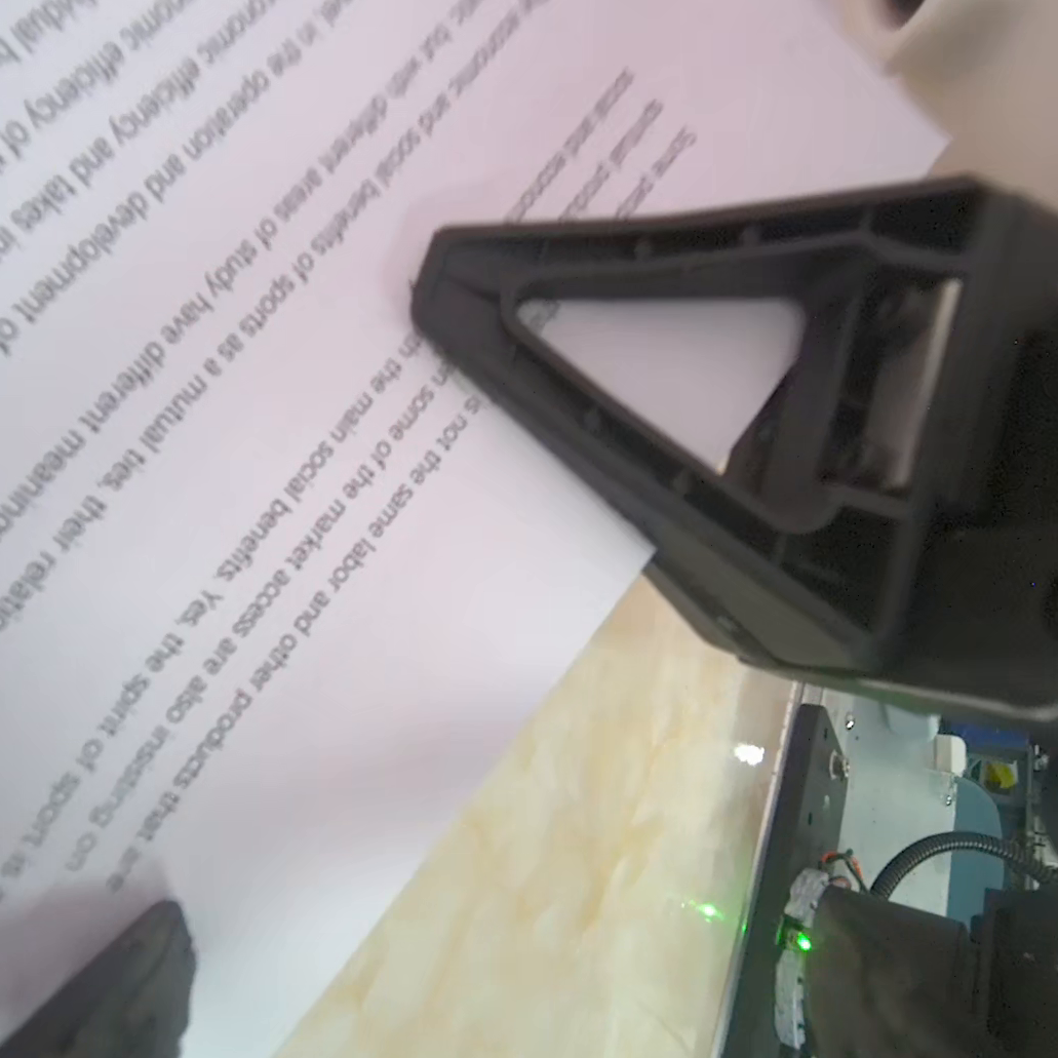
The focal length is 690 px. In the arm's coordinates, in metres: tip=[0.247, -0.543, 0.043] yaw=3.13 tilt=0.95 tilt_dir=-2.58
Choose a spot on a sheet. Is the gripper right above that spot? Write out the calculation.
Sheet: pixel (68, 590)
Where the gripper would land: (384, 898)
Gap right in the picture ≈ -0.039 m
Gap up in the picture ≈ 0.047 m
Picture right, in the arm's axes = (cos(yaw), sin(yaw)) = (cos(3.13), sin(3.13)) = (-1.000, 0.012)
Picture up, in the arm's axes = (-sin(yaw), cos(yaw)) = (-0.012, -1.000)
Move = gap right * picture right + gap up * picture up = -0.039 * (-1.000, 0.012) + 0.047 * (-0.012, -1.000) = (0.038, -0.047) m
Goal = tip + move = (0.247, -0.543) + (0.038, -0.047) = (0.285, -0.590) m
Length of the move = sqrt(0.038^2 + (-0.047)^2) = 0.060 m
Lined up (within 0.02 m)? 0.060 >= 0.02, so no
